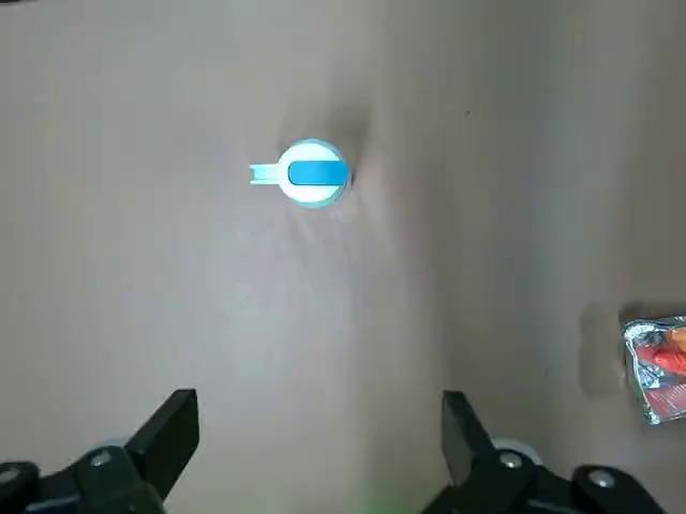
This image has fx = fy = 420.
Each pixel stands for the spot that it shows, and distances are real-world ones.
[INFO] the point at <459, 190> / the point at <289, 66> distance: 27.9 centimetres.
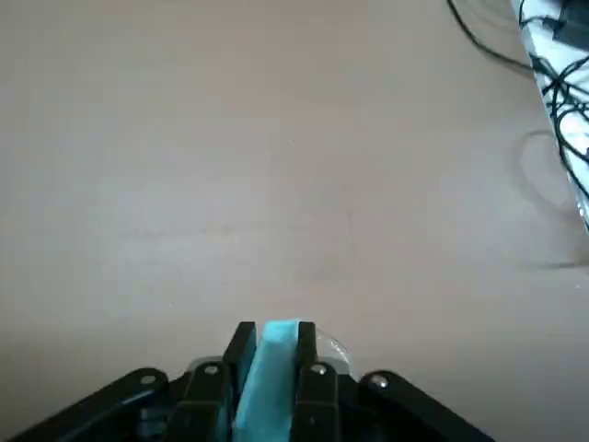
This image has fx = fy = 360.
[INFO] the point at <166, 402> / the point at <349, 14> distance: 57.9 centimetres.
